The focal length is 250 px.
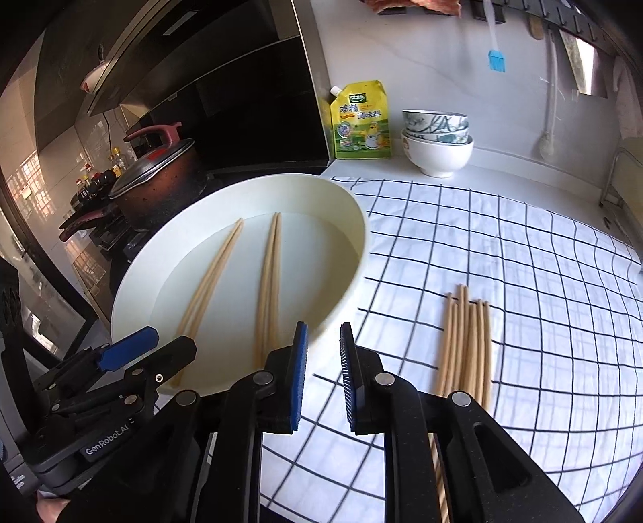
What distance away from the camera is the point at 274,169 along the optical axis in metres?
0.545

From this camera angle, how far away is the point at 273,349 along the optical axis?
0.199 m

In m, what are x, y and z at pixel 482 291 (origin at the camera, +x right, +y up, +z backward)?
(0.167, -0.018, -0.220)

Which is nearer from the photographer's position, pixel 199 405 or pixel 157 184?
pixel 199 405

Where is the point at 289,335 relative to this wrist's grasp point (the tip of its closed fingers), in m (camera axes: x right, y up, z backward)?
(-0.030, -0.016, -0.078)

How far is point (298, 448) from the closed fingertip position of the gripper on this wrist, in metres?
0.106

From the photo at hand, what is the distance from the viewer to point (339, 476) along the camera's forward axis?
0.454ft

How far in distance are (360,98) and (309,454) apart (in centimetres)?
58.2

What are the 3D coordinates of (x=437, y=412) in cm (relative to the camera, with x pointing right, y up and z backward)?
(3.7, -4.5, -6.5)

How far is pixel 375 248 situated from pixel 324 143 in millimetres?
301

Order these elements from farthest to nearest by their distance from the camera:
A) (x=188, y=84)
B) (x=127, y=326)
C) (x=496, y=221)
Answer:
(x=188, y=84)
(x=496, y=221)
(x=127, y=326)

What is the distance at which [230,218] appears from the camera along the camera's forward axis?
345 mm

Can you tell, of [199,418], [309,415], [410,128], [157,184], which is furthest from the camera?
[410,128]

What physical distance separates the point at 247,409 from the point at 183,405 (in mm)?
22

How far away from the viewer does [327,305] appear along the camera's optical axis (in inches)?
8.73

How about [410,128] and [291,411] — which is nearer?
[291,411]

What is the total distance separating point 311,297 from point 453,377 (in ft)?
0.483

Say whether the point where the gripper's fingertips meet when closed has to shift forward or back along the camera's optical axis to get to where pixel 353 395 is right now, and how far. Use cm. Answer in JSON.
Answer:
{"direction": "back", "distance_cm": 5.4}

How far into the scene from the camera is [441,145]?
1.034 feet

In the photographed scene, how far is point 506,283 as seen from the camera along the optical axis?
0.220 m

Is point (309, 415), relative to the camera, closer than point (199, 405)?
No

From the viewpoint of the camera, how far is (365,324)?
0.228 meters

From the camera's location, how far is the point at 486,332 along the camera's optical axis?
18.7 cm

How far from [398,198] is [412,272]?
0.141m

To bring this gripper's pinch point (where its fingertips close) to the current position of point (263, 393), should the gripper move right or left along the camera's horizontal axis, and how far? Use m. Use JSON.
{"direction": "left", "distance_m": 0.020}

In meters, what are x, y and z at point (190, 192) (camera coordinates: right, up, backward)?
(-0.225, 0.140, -0.361)

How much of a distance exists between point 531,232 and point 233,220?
44.1 centimetres
